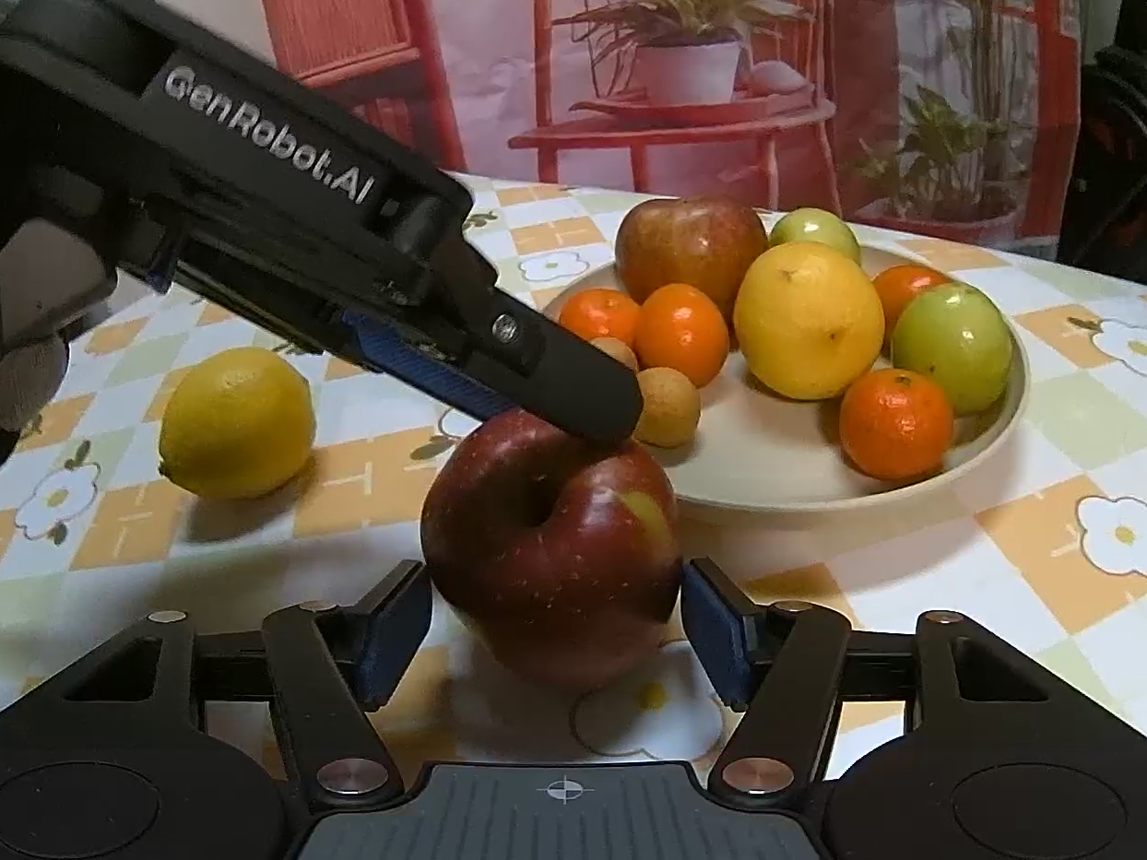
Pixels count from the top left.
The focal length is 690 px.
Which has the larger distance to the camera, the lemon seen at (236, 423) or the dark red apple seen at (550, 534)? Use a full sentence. Of the lemon seen at (236, 423) and the dark red apple seen at (550, 534), the more remote from the camera is the lemon.
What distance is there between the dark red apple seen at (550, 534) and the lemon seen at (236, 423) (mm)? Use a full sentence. A straight line from the dark red apple seen at (550, 534) to the lemon seen at (236, 423) would be 152 mm long.
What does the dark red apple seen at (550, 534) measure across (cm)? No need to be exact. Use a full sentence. The breadth of the dark red apple seen at (550, 534) is about 5 cm.
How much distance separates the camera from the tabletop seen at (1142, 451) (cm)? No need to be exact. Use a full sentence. Looking through the camera, the tabletop seen at (1142, 451) is about 19 cm away.
